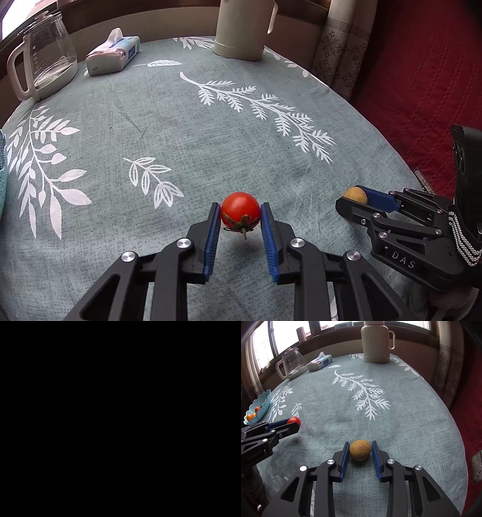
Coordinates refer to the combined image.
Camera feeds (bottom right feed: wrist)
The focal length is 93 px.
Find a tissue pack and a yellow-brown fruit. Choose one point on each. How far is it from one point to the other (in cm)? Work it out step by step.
Tissue pack: pixel (320, 362), depth ≈ 36.8 cm
Yellow-brown fruit: pixel (360, 450), depth ≈ 10.3 cm
Offset across the image ≈ 38.5 cm
Depth offset = 36.8 − 10.3 = 26.5 cm
Distance = √(offset across the image² + depth offset²) = √(38.5² + 26.5²) = 46.7 cm
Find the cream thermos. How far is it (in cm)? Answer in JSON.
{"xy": [375, 343], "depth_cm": 27.3}
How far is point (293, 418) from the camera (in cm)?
13.1
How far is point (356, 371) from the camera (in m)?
0.28
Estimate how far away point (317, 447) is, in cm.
13.0
